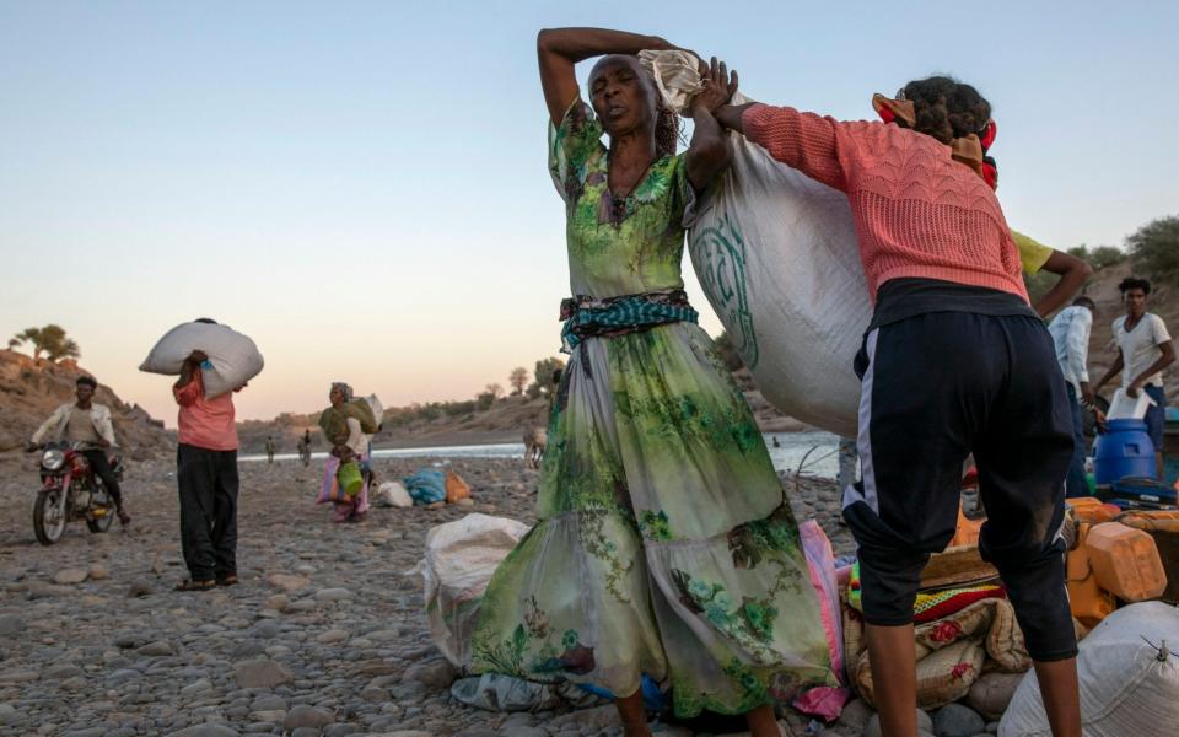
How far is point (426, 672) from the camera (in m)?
3.63
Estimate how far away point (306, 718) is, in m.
3.20
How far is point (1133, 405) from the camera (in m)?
7.31
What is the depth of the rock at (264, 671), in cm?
377.9
